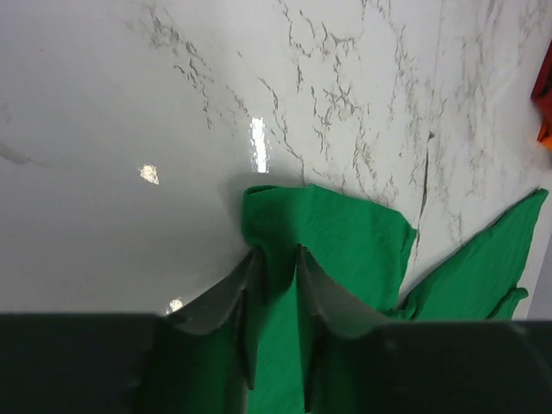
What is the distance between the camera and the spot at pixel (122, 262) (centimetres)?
It's roughly 11.5 centimetres from the lens.
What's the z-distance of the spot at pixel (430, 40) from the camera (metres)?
Its depth is about 0.199 metres.
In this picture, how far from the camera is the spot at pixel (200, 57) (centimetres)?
It's 11.4 centimetres away.
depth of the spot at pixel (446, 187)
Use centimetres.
The depth is 27.0 centimetres.
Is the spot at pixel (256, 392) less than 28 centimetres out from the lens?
Yes.
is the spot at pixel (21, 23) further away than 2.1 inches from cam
Yes.
